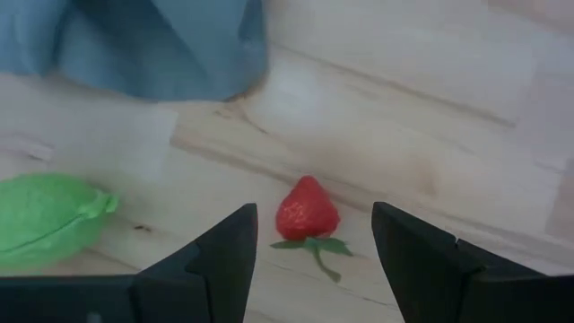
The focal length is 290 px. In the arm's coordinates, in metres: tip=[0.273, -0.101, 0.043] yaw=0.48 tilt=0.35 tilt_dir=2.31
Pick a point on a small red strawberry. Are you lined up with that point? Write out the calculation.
Small red strawberry: at (305, 211)
Where the gripper would land: (316, 200)
Gap right in the image ≈ -0.005 m
Gap up in the image ≈ -0.005 m
Image right, in the arm's axes = (cos(yaw), sin(yaw)) = (cos(0.48), sin(0.48)) = (0.887, 0.462)
Image up, in the arm's axes = (-sin(yaw), cos(yaw)) = (-0.462, 0.887)
Move = gap right × image right + gap up × image up = -0.005 × (0.887, 0.462) + (-0.005) × (-0.462, 0.887) = (-0.002, -0.007) m
Target = tip + move = (0.273, -0.101) + (-0.002, -0.007) = (0.271, -0.108) m
Distance to move = √((-0.002)² + (-0.007)²) = 0.007 m
Lined up (within 0.02 m)? 0.007 < 0.02, so yes
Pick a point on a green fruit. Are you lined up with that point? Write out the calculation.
Green fruit: at (45, 218)
Where the gripper would land: (316, 200)
Gap right in the image ≈ -0.126 m
Gap up in the image ≈ -0.008 m
Image right, in the arm's axes = (cos(yaw), sin(yaw)) = (cos(0.48), sin(0.48)) = (0.887, 0.462)
Image up, in the arm's axes = (-sin(yaw), cos(yaw)) = (-0.462, 0.887)
Move = gap right × image right + gap up × image up = -0.126 × (0.887, 0.462) + (-0.008) × (-0.462, 0.887) = (-0.108, -0.065) m
Target = tip + move = (0.273, -0.101) + (-0.108, -0.065) = (0.165, -0.166) m
Distance to move = √((-0.108)² + (-0.065)²) = 0.126 m
Lined up (within 0.02 m)? 0.126 ≥ 0.02, so no
